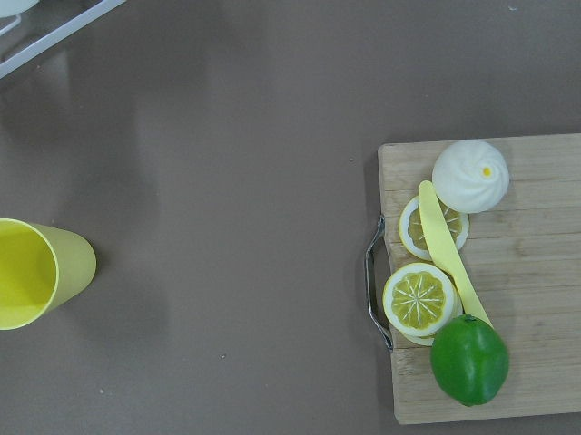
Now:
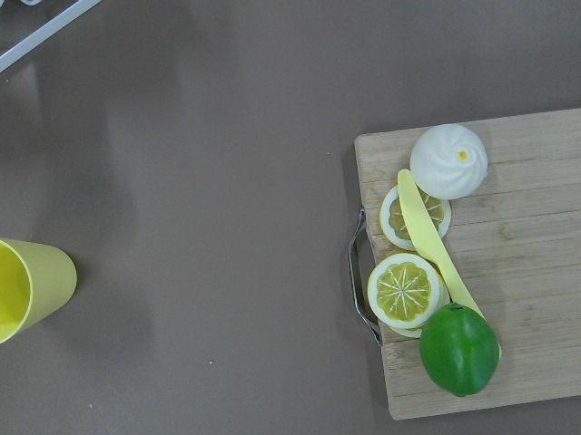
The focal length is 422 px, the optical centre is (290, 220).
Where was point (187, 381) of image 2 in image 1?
[198, 373]
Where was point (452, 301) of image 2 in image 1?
[465, 312]
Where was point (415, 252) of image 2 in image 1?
[431, 262]
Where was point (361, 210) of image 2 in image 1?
[381, 218]
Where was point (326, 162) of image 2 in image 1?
[349, 168]
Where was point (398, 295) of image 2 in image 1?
[413, 304]
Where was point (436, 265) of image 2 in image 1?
[451, 276]
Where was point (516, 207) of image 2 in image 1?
[533, 225]
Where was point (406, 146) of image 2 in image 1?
[429, 158]
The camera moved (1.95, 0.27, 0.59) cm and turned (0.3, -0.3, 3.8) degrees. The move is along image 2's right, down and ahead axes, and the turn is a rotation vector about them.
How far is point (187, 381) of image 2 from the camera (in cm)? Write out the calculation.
In image 1: (198, 373)
Lens distortion: small
Corrected for the turn = (198, 373) rotated by (-0.3, 0.3, -3.8) degrees = (211, 381)
Parallax in x = 211 - 187 = 24 px
Pixels from centre = 211 - 290 = -79 px
Depth = (focal length * move right - pixels from centre * move ahead) / parallax = (422 * 1.95 - (-79) * 0.59) / 24 = (822.9 - (-46.61)) / 24 = 869.51 / 24 = 36.2 cm
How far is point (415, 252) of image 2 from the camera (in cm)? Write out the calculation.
In image 1: (431, 262)
Lens distortion: small
Corrected for the turn = (431, 262) rotated by (-0.3, 0.3, -3.8) degrees = (436, 255)
Parallax in x = 436 - 415 = 21 px
Pixels from centre = 436 - 290 = 146 px
Depth = (focal length * move right - pixels from centre * move ahead) / parallax = (422 * 1.95 - 146 * 0.59) / 21 = (822.9 - 86.14) / 21 = 736.76 / 21 = 35.1 cm
